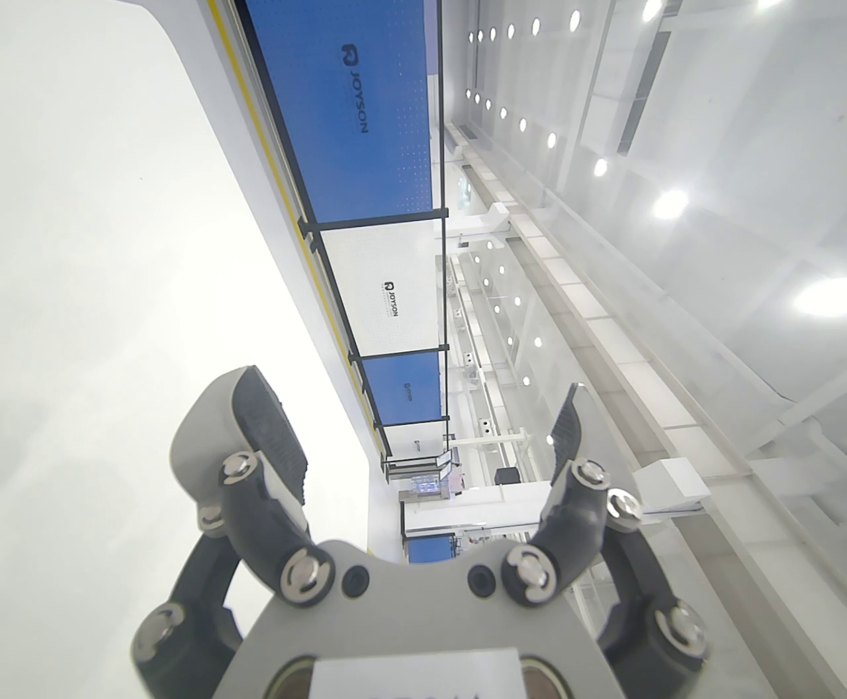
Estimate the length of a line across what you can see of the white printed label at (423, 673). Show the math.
True size ≈ 3.3 cm
Opposite edges: (313, 673), (521, 673)
Size in pixels = 521 − 313 = 208 px
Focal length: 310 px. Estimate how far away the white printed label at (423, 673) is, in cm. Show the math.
Distance from the camera = focal length × true size / size in pixels = 310 × 3.3 / 208 = 4.9 cm
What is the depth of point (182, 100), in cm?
30.2
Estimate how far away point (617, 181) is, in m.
3.411
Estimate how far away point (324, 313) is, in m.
2.649
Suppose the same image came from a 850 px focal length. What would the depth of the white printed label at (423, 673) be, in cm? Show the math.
Distance from the camera = focal length × true size / size in pixels = 850 × 3.3 / 208 = 13.5 cm
